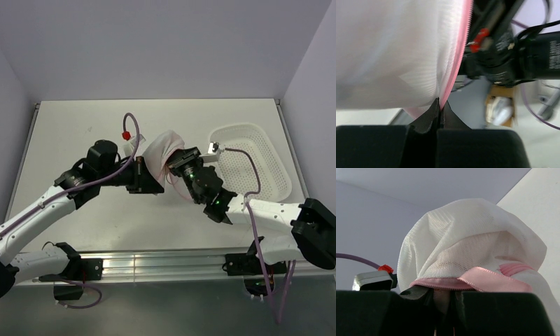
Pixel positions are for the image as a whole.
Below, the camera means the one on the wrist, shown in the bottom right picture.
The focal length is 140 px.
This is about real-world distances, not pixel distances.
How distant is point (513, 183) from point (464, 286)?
2.001ft

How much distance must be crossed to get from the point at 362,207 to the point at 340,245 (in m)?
0.226

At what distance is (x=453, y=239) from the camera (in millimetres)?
98

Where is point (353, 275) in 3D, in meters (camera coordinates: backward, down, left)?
(-0.628, 0.111, 0.450)

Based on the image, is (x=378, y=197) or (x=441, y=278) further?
(x=378, y=197)

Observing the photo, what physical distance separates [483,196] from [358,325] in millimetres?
709

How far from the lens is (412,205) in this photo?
0.820m

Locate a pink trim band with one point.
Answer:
[476, 281]

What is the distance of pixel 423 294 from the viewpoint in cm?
7.2

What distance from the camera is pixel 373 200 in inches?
29.92

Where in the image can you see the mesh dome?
(472, 241)

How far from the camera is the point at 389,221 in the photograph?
753mm

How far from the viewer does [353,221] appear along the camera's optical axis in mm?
700

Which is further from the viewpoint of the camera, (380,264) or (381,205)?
(381,205)

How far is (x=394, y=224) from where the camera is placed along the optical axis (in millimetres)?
759

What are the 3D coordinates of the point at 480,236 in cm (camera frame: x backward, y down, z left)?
(-10.3, -1.1, -2.2)

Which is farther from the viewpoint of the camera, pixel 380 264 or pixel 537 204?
pixel 380 264

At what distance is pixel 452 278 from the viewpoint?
0.084 metres

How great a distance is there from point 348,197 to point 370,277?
2.531ft
